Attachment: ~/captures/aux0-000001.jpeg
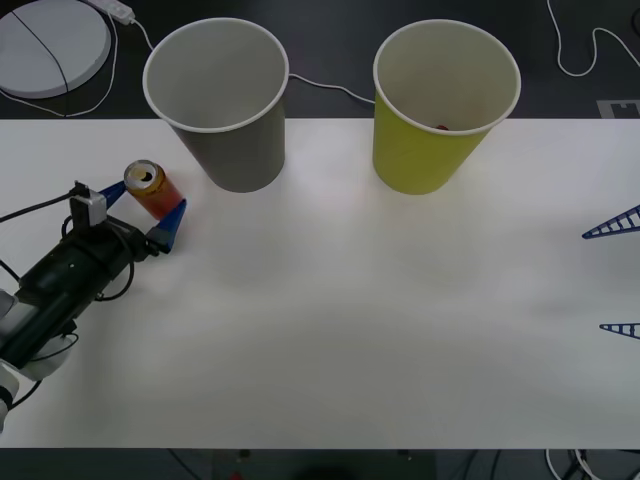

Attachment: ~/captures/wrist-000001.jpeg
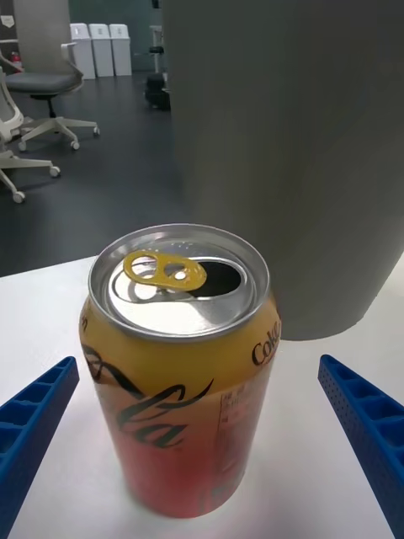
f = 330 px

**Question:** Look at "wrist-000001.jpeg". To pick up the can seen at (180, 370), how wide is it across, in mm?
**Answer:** Approximately 58 mm.

